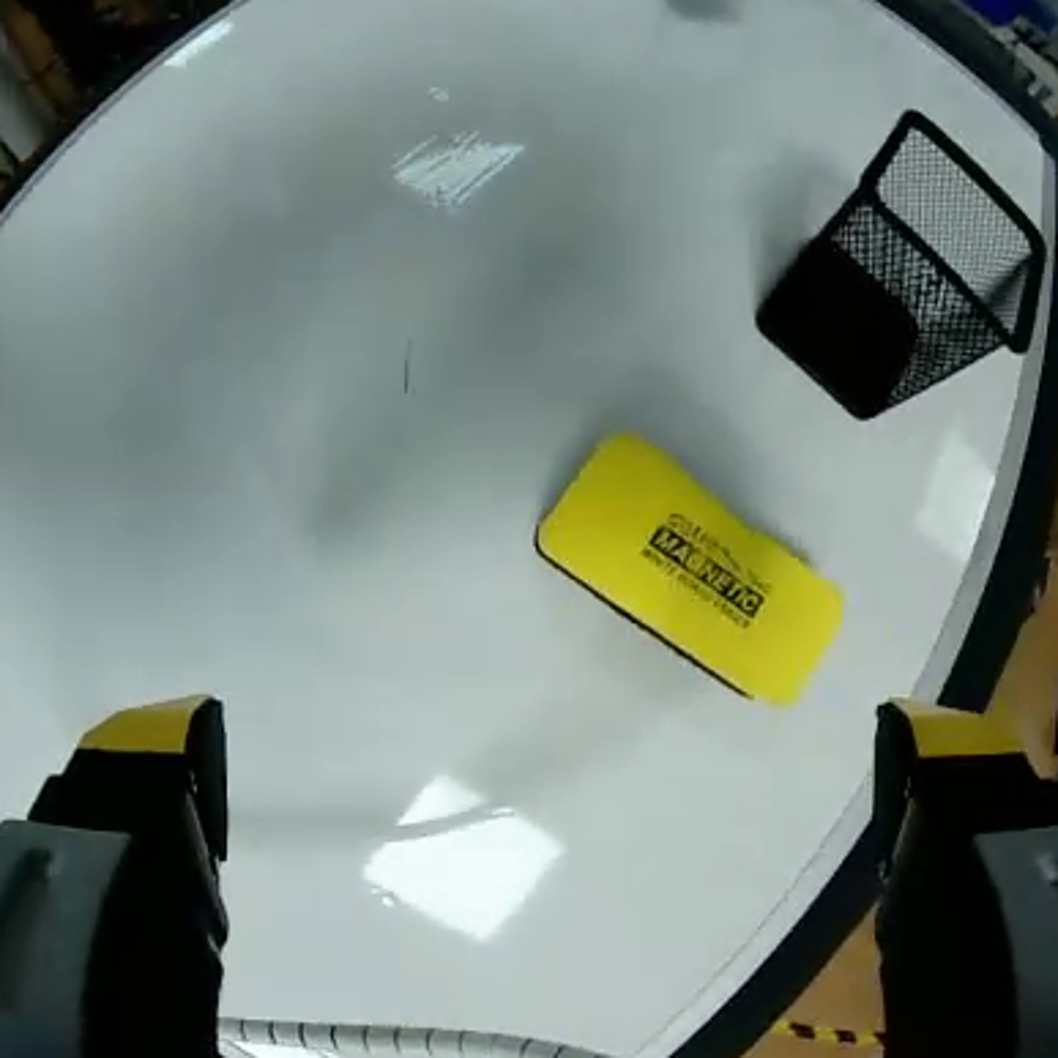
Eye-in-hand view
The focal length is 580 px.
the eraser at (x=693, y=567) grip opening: 2.0 in
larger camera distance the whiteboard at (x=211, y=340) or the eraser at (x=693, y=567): the whiteboard
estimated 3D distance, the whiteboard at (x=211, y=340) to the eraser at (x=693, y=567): 8.4 in
